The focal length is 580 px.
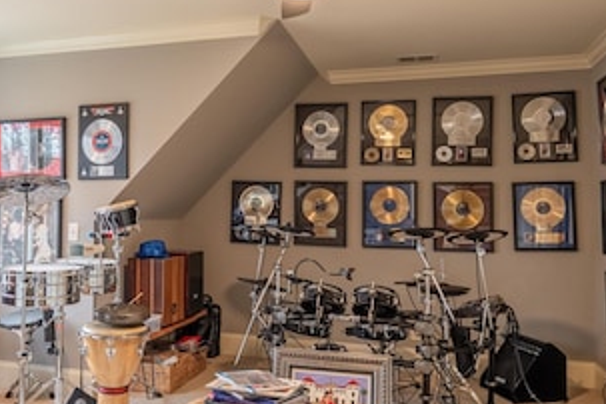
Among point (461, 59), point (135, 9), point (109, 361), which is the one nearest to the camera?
point (109, 361)

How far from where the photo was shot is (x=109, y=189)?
3975mm

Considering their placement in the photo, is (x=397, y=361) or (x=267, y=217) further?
(x=267, y=217)

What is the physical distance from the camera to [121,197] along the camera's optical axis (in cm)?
405

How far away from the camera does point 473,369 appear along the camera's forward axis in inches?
173

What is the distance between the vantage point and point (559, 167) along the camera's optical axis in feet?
17.3

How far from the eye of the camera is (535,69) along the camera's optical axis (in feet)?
17.3

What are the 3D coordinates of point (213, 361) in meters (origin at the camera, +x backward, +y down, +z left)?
(-5.19, 1.48, 0.84)

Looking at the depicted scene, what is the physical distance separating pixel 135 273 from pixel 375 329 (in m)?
1.82

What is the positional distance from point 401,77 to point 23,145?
3225 millimetres

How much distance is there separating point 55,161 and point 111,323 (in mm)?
1561

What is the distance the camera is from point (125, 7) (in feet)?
11.5

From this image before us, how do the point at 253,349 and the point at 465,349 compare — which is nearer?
the point at 465,349

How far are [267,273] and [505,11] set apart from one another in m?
2.78

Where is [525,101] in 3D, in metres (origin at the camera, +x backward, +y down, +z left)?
(-5.32, -0.78, -1.74)

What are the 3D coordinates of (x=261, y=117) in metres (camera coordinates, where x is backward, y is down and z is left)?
(-5.29, -0.74, 0.41)

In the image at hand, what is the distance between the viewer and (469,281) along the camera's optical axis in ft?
17.5

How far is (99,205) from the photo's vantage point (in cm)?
401

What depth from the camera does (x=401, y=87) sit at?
5.47 meters

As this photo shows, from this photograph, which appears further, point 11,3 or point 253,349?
point 253,349

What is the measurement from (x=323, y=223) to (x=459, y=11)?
2.14 metres

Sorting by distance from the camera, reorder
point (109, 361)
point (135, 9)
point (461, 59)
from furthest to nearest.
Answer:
point (461, 59), point (135, 9), point (109, 361)

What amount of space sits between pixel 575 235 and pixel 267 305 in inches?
102
